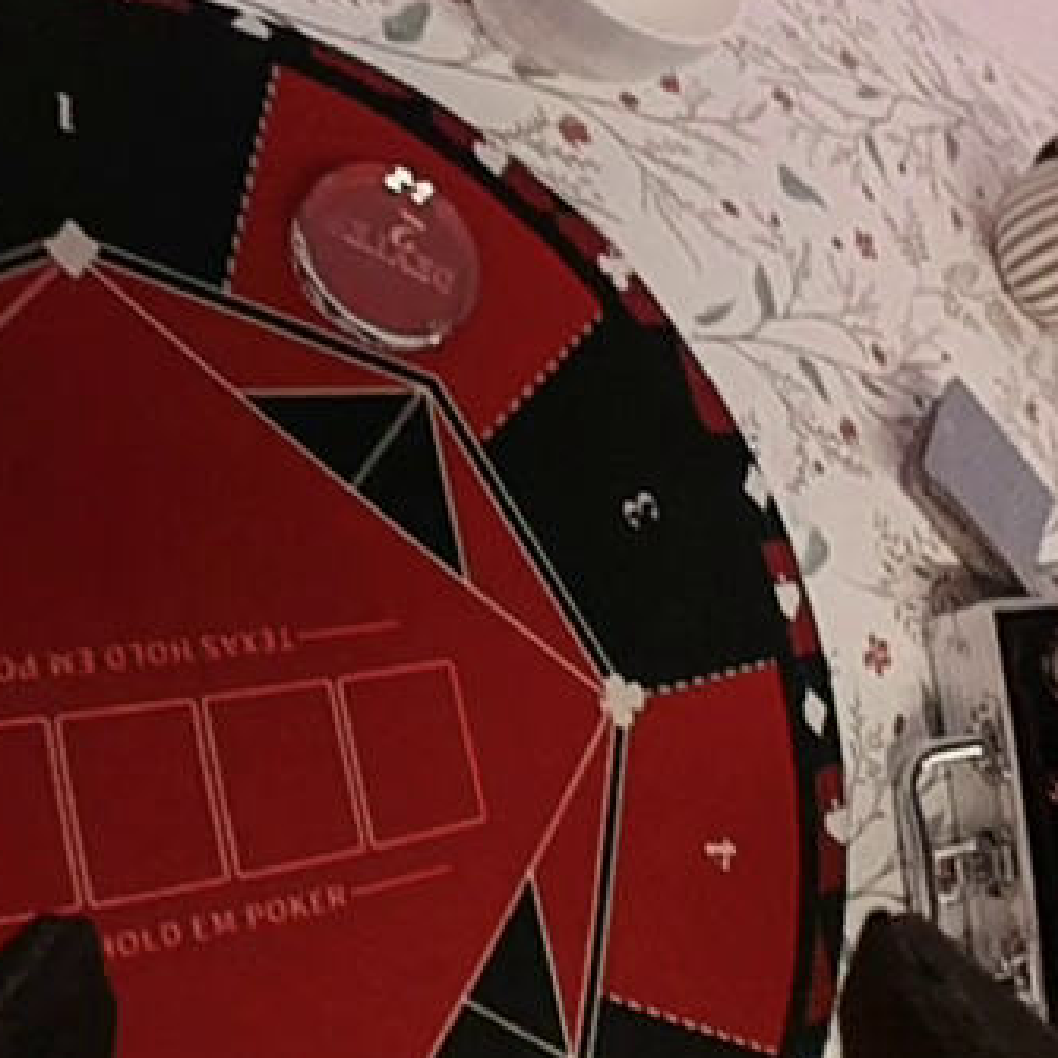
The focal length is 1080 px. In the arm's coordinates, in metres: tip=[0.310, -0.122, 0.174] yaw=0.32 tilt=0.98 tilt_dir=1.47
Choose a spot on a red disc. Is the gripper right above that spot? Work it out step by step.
Red disc: at (380, 241)
Spot straight below the gripper: (105, 906)
Offset right in the picture ≈ 0.060 m
Offset up in the picture ≈ 0.192 m
Picture right, in the arm's axes = (cos(yaw), sin(yaw)) = (cos(0.32), sin(0.32)) = (0.949, 0.315)
Picture up, in the arm's axes = (-sin(yaw), cos(yaw)) = (-0.315, 0.949)
Move = offset right × picture right + offset up × picture up = 0.060 × (0.949, 0.315) + 0.192 × (-0.315, 0.949) = (-0.004, 0.201) m
Goal = tip + move = (0.310, -0.122) + (-0.004, 0.201) = (0.306, 0.079) m
Distance to move = √((-0.004)² + 0.201²) = 0.201 m
Lined up (within 0.02 m)? 0.201 ≥ 0.02, so no
